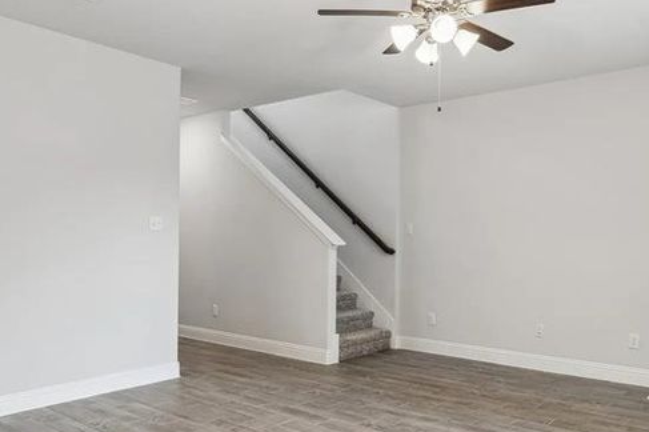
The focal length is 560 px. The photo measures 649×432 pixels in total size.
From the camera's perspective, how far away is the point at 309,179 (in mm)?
7086

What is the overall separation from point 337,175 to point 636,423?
423 centimetres

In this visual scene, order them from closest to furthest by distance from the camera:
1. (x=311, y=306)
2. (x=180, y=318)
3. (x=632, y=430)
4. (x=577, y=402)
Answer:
(x=632, y=430) < (x=577, y=402) < (x=311, y=306) < (x=180, y=318)

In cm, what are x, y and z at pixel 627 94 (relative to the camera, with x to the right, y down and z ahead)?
(259, -104, 462)

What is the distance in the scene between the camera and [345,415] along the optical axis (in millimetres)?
3852

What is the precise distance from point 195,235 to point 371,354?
8.31ft

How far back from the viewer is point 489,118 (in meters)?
5.53

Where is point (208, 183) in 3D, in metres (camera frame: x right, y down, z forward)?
(-1.31, -0.37, 6.67)

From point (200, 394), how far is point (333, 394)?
102 cm

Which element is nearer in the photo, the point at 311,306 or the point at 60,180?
the point at 60,180

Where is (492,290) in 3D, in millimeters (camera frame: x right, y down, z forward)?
(1672, 735, 5441)

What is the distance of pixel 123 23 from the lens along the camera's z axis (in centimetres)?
403

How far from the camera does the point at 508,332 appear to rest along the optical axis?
5.30 meters

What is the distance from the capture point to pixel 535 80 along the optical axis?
502 cm

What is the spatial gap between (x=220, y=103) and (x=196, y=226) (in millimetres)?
1499

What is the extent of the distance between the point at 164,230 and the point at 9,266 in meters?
1.24

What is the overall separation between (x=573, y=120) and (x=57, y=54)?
4230mm

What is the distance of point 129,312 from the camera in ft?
15.4

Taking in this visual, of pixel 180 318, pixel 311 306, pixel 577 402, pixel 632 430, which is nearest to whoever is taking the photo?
pixel 632 430

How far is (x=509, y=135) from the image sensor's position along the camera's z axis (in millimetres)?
5371

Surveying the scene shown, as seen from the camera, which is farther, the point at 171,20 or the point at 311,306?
the point at 311,306

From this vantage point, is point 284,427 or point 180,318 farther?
point 180,318

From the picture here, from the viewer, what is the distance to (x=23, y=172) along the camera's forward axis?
413 cm
